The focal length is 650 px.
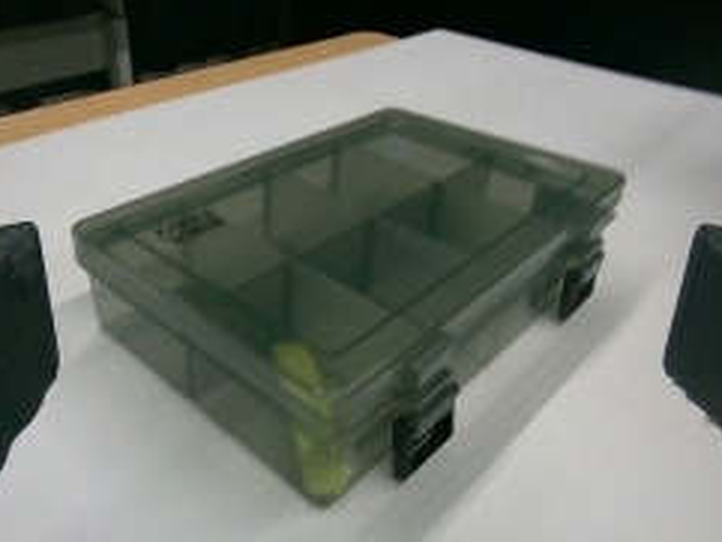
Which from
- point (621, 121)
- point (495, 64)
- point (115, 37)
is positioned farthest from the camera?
point (115, 37)

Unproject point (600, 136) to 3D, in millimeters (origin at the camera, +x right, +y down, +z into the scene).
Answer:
(175, -99, 493)

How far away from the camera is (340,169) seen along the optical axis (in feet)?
1.096

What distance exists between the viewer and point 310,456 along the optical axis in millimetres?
188

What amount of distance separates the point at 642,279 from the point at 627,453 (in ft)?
0.403

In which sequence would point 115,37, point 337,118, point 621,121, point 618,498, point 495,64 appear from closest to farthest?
point 618,498
point 337,118
point 621,121
point 495,64
point 115,37

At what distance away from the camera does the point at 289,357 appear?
18.3cm

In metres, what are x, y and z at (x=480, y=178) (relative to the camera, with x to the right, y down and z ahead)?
(0.059, -0.046, 0.332)

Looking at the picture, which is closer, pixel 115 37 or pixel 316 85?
pixel 316 85

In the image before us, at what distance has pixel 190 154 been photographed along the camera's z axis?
40.4 centimetres

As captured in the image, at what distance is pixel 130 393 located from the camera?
22.8cm

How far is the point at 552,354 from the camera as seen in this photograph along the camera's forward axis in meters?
0.271

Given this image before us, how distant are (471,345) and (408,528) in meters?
0.068

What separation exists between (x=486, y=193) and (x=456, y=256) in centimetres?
10.7

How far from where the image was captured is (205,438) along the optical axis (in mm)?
215

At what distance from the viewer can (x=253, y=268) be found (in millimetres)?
227

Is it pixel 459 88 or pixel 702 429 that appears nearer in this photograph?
pixel 702 429

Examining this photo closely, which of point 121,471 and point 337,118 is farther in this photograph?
point 337,118

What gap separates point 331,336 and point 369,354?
0.013m

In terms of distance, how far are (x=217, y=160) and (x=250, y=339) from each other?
23.8 centimetres

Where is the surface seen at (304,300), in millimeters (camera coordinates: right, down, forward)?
(-20, 11, 227)

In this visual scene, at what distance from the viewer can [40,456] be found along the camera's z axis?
0.201 m

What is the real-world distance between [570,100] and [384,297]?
363 millimetres
